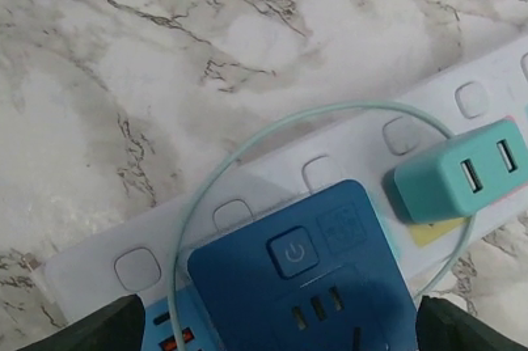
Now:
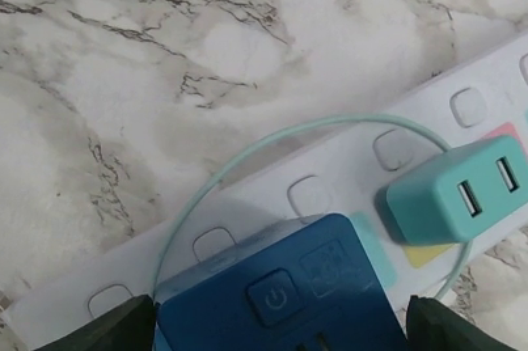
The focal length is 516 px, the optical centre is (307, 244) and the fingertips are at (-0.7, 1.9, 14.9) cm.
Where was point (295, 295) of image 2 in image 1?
[312, 250]
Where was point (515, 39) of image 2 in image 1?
[517, 39]
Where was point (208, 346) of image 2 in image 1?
[232, 289]
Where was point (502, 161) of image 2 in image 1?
[502, 143]
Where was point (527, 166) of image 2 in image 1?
[525, 155]
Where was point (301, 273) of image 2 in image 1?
[318, 231]
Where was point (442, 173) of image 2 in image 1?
[446, 152]
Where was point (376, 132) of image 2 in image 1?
[386, 119]
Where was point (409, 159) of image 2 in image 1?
[415, 144]
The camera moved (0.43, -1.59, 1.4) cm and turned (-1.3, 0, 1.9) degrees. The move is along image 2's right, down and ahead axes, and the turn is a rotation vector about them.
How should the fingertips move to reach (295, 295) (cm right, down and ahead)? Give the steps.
In image 1: (312, 250)
Lens distortion: small
With the camera's turn undone = (312, 250) rotated by (1.3, 0, -1.9) degrees = (312, 238)
Parallax in y = 238 - 295 = -57 px
Pixels from centre = 238 - 244 = -6 px
Depth = (focal length * move down - pixels from centre * move ahead) / parallax = (516 * (-1.59) - (-6) * 1.4) / (-57) = (-820.44 - (-8.4)) / (-57) = -812.04 / (-57) = 14.2 cm
Right of the camera = (x - centre x) * depth / focal length = (295 - 307) * 14.2 / 516 = -0.3 cm
Down from the camera = (y - centre y) * depth / focal length = (295 - 244) * 14.2 / 516 = 1.4 cm
Offset = (right, down, depth) - fingertips = (-0.3, 1.4, 14.2) - (-0.7, 1.9, 14.9) = (0.4, -0.5, -0.7) cm
Is that point where the fingertips would close? yes
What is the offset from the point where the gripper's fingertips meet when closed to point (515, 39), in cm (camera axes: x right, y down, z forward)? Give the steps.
In image 1: (517, 39)
Lens distortion: small
With the camera's turn undone = (517, 39) rotated by (1.3, 0, -1.9) degrees = (512, 18)
Parallax in y = 18 - 39 = -21 px
Pixels from centre = 18 - 244 = -226 px
Depth = (focal length * move down - pixels from centre * move ahead) / parallax = (516 * (-1.59) - (-226) * 1.4) / (-21) = (-820.44 - (-316.4)) / (-21) = -504.04 / (-21) = 24.0 cm
Right of the camera = (x - centre x) * depth / focal length = (515 - 307) * 24.0 / 516 = 9.7 cm
Down from the camera = (y - centre y) * depth / focal length = (39 - 244) * 24.0 / 516 = -9.5 cm
Offset = (right, down, depth) - fingertips = (9.7, -9.5, 24.0) - (-0.7, 1.9, 14.9) = (10.4, -11.4, 9.1) cm
Is that point where the fingertips would close? no
